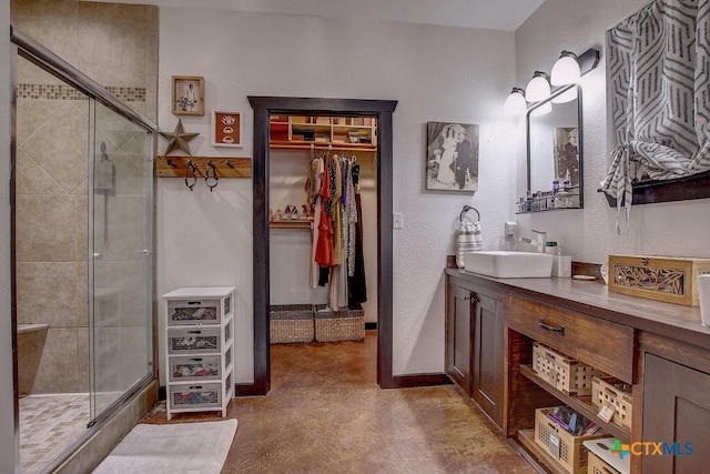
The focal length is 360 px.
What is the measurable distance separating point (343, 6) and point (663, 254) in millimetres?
2258

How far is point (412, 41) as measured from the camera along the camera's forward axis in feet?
8.30

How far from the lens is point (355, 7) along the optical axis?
2354mm

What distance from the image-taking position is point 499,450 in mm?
1794

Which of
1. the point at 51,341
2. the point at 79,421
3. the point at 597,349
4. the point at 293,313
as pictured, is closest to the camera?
the point at 597,349

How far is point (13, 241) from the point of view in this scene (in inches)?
49.2

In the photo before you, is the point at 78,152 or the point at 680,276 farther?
the point at 78,152

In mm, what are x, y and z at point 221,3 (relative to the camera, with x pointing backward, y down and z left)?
(-2324, -1507, 865)

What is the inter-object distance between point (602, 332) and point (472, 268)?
1.06 meters

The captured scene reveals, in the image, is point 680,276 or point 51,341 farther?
point 51,341

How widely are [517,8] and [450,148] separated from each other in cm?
97

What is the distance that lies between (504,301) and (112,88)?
2.72 metres

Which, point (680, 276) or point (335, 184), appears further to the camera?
point (335, 184)

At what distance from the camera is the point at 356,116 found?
8.32 feet

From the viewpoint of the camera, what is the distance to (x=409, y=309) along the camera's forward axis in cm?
255

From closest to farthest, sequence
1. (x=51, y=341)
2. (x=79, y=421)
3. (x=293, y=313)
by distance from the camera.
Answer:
(x=79, y=421) → (x=51, y=341) → (x=293, y=313)

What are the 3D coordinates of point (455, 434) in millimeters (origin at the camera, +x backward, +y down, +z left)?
(-1934, 1063, -540)

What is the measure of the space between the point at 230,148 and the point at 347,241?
163 cm

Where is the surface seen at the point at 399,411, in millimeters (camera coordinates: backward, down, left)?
(-2193, 1063, -274)

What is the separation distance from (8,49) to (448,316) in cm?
254

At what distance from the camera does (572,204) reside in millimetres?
2031

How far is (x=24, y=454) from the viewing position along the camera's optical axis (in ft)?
5.01

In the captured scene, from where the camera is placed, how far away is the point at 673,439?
3.17 ft
